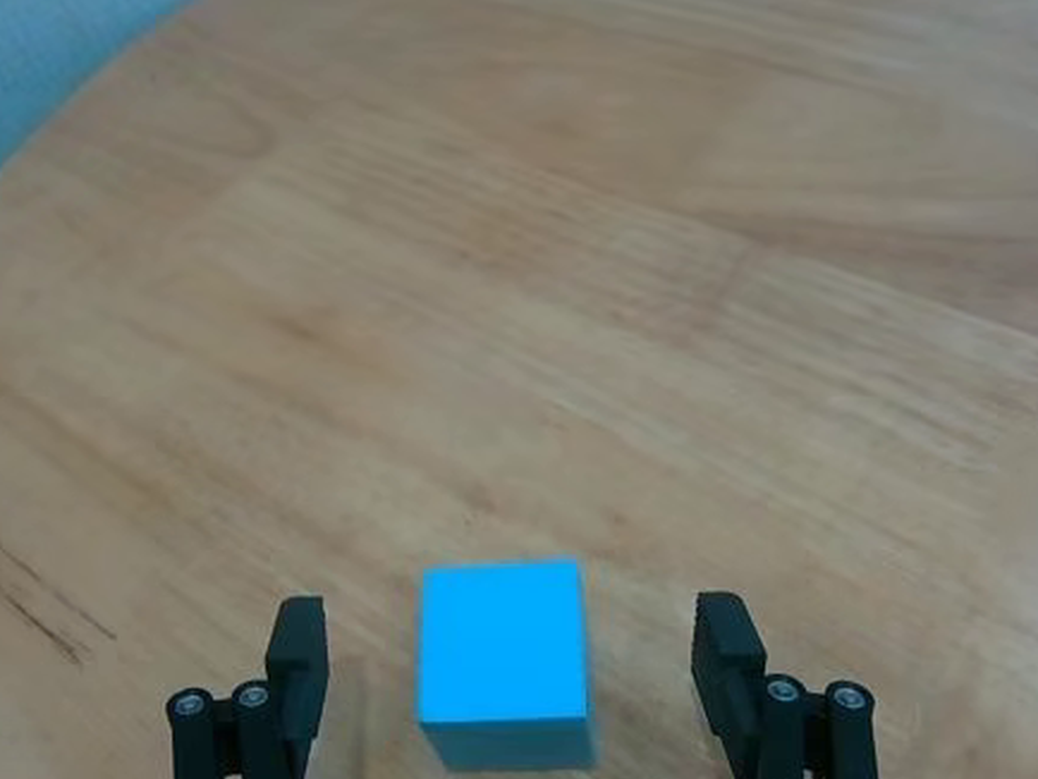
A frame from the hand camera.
Operator: How far should the jaws open to grab the blue block (meters)?
Robot: My estimate is 0.031 metres.
